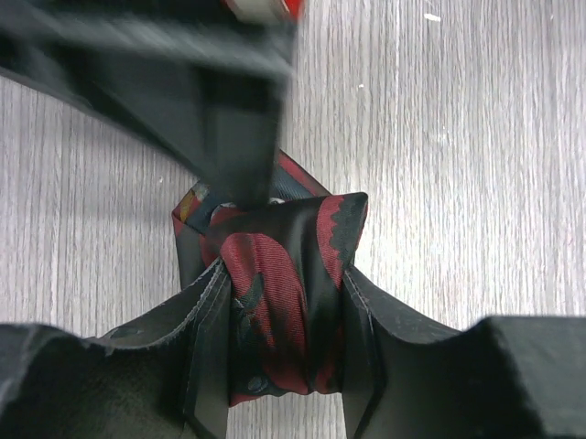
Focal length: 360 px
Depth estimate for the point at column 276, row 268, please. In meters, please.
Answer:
roughly 0.115 meters
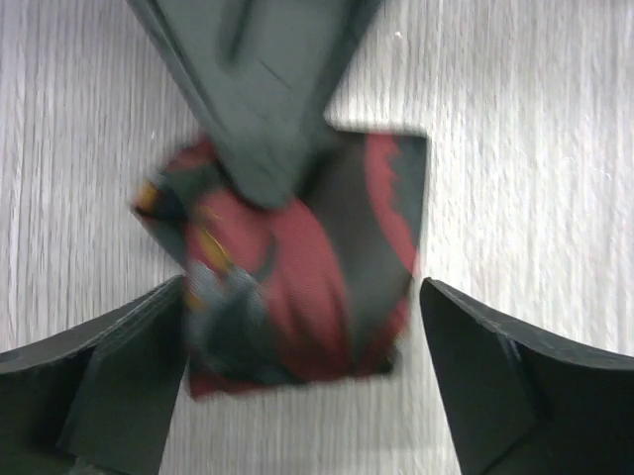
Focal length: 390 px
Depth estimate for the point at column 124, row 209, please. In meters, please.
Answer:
roughly 0.151 meters
